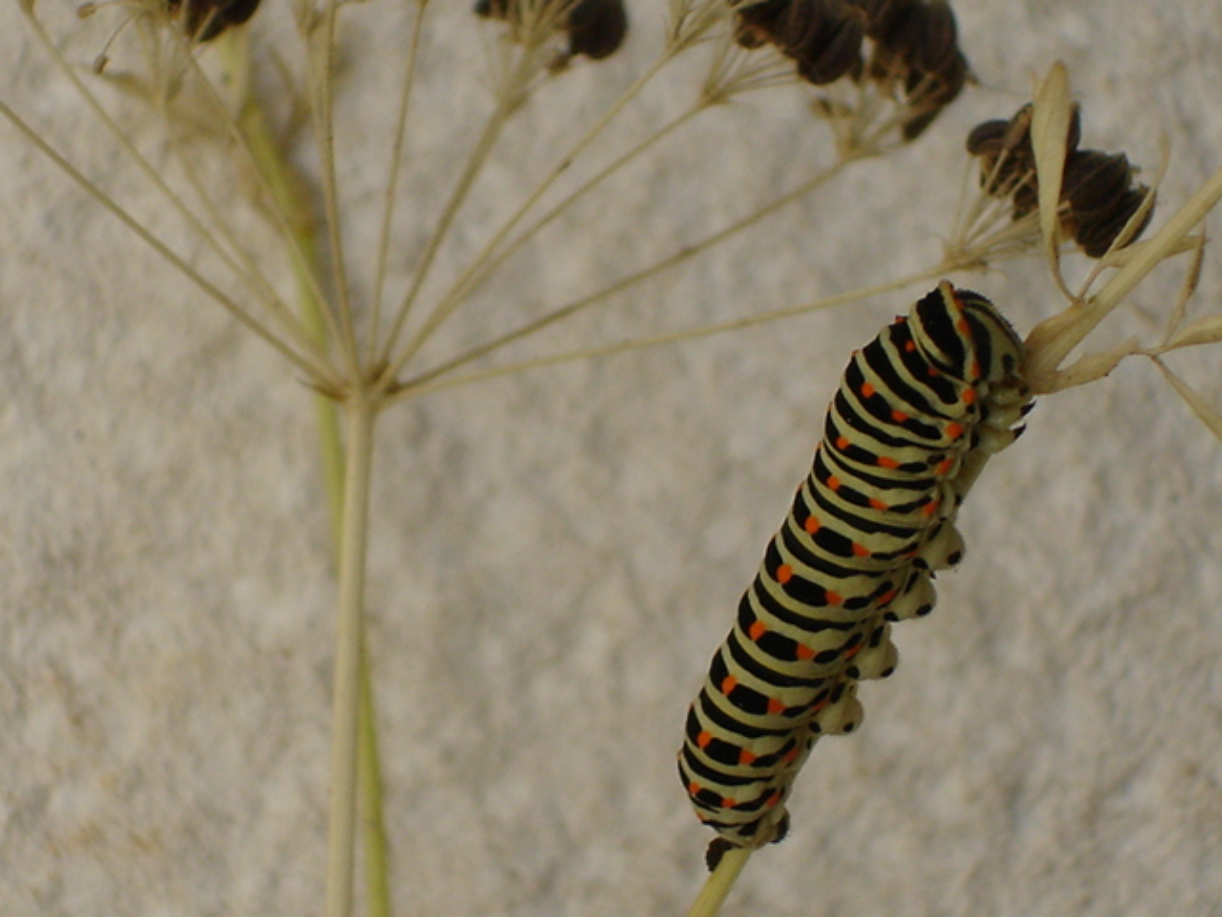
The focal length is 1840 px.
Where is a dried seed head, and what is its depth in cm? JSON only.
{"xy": [1081, 180], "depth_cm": 11.8}
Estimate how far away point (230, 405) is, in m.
0.166
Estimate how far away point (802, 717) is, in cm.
12.4
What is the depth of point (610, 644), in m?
0.173
